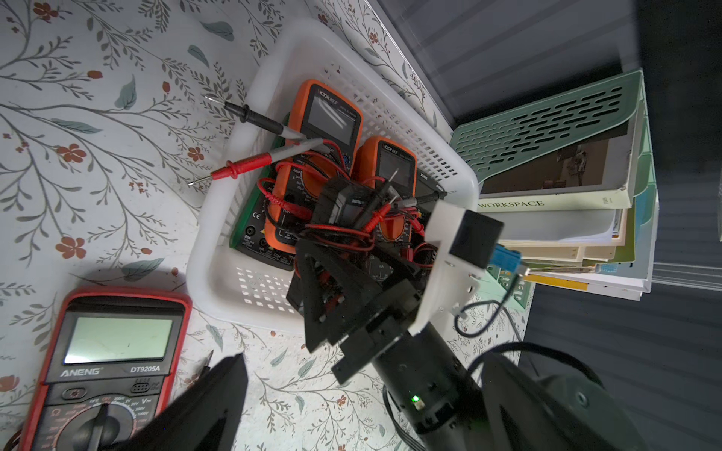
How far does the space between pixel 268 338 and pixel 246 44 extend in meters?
0.334

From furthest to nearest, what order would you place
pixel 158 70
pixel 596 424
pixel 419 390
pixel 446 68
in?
pixel 446 68, pixel 158 70, pixel 419 390, pixel 596 424

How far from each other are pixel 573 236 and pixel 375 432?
0.416 m

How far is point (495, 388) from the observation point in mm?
85

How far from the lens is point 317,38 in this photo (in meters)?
0.238

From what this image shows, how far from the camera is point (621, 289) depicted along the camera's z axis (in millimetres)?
456

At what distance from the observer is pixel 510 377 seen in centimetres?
7.8

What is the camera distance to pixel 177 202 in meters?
0.260

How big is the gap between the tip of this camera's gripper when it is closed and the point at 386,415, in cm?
43.7

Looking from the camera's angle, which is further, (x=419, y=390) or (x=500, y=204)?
(x=500, y=204)

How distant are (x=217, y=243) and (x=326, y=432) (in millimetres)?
327

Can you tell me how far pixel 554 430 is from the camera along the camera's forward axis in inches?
2.41

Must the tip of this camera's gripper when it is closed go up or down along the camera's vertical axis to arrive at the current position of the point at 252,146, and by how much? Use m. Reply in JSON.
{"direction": "up", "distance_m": 0.112}

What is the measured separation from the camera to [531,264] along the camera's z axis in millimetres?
476

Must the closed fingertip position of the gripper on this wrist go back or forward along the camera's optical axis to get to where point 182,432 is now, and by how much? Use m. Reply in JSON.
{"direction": "back", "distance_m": 0.029}

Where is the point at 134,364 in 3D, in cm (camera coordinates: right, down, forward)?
(-19.4, 11.3, 21.6)

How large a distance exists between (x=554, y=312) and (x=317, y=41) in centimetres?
100.3

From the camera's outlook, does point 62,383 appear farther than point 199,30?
No

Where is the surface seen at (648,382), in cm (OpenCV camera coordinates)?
(72.5, 36.9, 63.1)

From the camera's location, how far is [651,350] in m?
0.650

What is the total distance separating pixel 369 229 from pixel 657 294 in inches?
37.20

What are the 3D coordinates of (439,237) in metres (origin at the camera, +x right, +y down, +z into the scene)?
(0.056, 0.009, 0.180)

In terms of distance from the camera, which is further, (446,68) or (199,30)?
(446,68)

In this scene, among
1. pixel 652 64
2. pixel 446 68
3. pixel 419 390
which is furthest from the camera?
pixel 446 68

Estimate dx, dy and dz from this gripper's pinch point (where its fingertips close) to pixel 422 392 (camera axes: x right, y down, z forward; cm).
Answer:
(4.2, 5.6, 7.6)

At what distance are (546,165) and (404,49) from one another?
1.005ft

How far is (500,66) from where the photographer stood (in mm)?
443
